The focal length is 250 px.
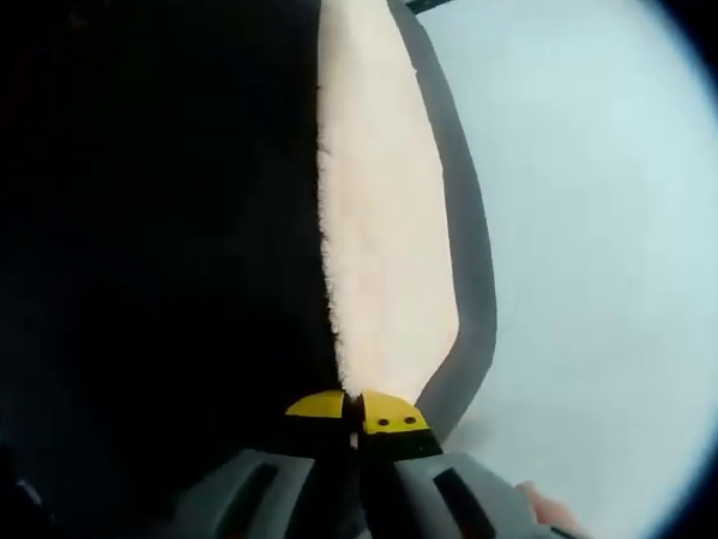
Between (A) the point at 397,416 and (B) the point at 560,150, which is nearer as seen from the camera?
(A) the point at 397,416

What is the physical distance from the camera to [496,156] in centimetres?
51.2

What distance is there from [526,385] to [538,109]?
67.8cm

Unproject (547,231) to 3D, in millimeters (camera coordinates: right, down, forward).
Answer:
(416, -86, 445)

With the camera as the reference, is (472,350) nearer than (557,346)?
Yes

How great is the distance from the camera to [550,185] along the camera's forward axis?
1.415 feet

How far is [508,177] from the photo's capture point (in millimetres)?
498

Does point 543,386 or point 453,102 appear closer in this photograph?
point 543,386

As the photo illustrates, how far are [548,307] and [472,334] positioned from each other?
0.912 ft

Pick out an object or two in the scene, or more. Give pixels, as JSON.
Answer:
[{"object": "table", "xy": [587, 252]}, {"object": "towel", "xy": [384, 226]}]

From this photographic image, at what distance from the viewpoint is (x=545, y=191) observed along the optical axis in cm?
44.1

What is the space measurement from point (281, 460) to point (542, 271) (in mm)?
587

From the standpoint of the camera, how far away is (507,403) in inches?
18.65

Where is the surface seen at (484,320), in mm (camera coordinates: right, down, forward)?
(222, 89, 402)

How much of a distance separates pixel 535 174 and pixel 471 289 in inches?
14.78

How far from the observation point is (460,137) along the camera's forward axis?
1.580 feet

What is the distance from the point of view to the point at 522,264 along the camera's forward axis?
0.485m

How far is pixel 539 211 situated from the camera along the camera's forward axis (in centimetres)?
45.4
